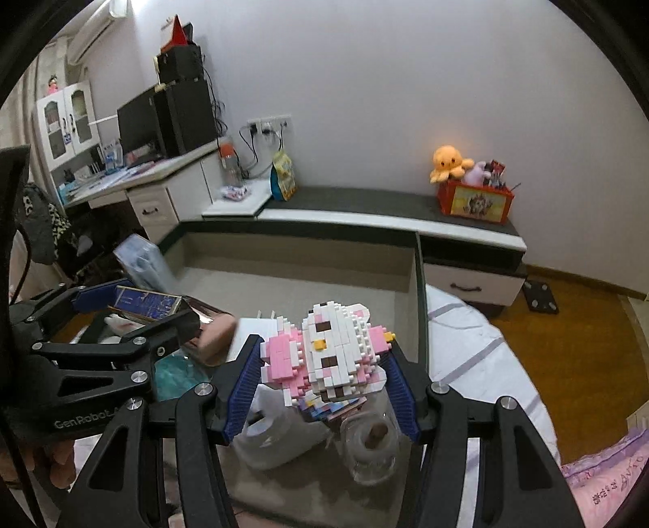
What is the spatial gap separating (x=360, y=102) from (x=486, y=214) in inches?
28.61

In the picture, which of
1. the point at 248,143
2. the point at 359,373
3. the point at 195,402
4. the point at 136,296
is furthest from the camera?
the point at 248,143

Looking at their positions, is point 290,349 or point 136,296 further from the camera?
point 136,296

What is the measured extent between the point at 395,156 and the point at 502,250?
2.070 feet

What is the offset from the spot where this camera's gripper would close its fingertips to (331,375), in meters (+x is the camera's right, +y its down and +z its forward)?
(0.003, -0.001, -0.042)

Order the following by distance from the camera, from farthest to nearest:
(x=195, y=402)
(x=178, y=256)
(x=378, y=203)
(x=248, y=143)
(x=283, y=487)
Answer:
(x=248, y=143)
(x=378, y=203)
(x=178, y=256)
(x=283, y=487)
(x=195, y=402)

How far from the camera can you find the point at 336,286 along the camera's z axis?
0.241 metres

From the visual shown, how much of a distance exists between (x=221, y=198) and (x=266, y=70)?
0.683 meters

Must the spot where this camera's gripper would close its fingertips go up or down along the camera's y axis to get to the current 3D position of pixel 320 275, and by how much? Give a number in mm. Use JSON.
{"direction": "up", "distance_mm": 39}

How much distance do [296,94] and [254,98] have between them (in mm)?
219

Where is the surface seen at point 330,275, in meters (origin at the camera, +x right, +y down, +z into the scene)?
(0.011, -0.002, 0.248)

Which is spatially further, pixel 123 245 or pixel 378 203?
pixel 378 203

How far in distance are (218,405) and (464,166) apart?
1077 mm

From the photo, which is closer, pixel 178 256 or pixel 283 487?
pixel 283 487

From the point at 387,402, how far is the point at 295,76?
1232 mm

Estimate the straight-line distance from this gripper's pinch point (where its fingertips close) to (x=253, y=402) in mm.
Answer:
46

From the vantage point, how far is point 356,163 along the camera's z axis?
43.06 inches

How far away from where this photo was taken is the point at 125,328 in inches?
6.31

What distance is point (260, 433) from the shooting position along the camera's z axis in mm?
100

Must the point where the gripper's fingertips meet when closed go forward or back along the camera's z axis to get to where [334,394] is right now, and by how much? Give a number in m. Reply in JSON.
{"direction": "back", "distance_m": 0.041}

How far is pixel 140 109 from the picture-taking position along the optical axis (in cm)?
91.0

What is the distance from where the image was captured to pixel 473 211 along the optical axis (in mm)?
878

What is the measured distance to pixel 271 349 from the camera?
0.332ft

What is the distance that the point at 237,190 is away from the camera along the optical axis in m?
1.119

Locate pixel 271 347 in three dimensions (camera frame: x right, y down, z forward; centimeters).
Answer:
(-2.0, 2.9, 10.2)

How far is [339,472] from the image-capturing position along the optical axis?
0.118m

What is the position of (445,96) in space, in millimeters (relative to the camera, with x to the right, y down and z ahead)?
(541, -780, 757)
